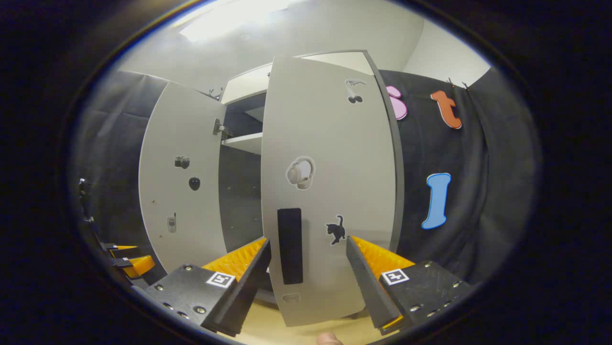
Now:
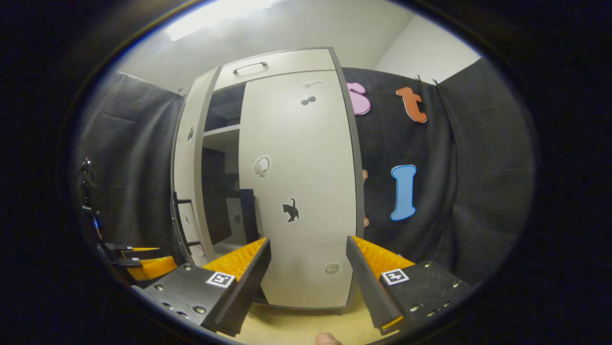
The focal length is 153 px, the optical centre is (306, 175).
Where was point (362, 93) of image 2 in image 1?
[398, 97]
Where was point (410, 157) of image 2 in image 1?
[445, 165]
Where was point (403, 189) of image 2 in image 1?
[437, 198]
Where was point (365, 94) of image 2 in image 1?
[401, 98]
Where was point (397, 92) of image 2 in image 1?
[431, 96]
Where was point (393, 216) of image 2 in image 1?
[424, 225]
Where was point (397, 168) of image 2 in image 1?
[432, 176]
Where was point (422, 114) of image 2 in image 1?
[457, 119]
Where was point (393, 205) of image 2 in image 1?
[425, 214]
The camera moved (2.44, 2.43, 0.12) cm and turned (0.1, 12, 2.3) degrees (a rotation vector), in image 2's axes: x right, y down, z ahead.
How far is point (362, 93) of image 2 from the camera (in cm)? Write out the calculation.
Match in image 1: (398, 97)
Lens distortion: too large to triangulate
Estimated depth: about 67.9 cm
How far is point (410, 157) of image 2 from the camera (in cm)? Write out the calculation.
Match in image 1: (445, 165)
Lens distortion: too large to triangulate
Estimated depth: about 64.5 cm
